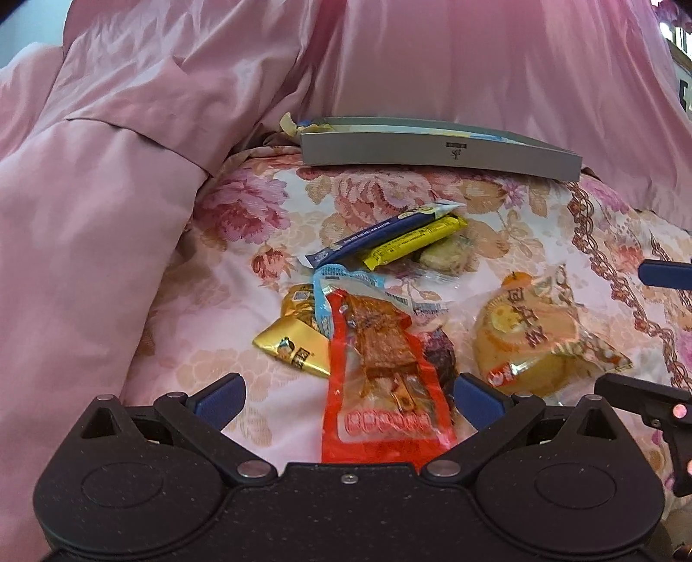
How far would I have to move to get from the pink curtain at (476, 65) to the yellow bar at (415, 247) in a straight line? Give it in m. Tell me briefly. roughly 0.456 metres
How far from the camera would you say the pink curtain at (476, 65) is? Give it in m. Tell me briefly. Maybe 0.453 metres.
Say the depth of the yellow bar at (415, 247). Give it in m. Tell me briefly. Roughly 0.288 metres from the viewpoint.
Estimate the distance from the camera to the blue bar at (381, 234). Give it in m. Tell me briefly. Roughly 0.292 metres from the viewpoint.
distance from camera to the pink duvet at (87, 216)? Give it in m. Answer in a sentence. It's about 0.157 metres away.
